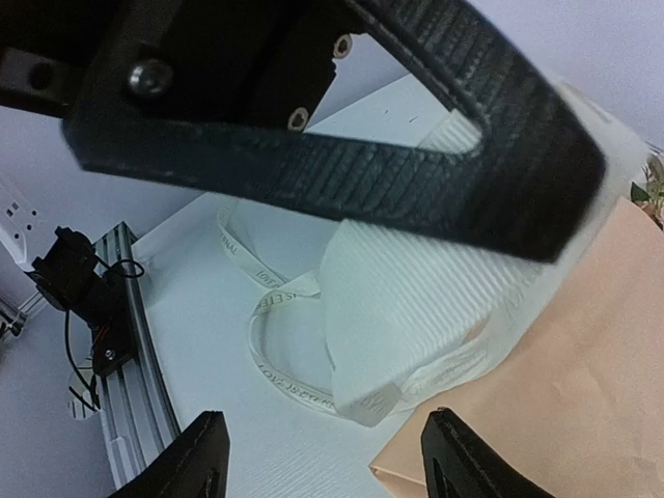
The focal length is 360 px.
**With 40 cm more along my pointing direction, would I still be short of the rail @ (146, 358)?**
no

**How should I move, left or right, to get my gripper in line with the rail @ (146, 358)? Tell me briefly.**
From what I can see, left.

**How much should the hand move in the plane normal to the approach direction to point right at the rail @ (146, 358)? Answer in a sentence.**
Go 21.7 cm to the left and 20.1 cm down.

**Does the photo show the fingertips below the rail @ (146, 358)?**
Yes.

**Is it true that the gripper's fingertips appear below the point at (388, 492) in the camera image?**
No.

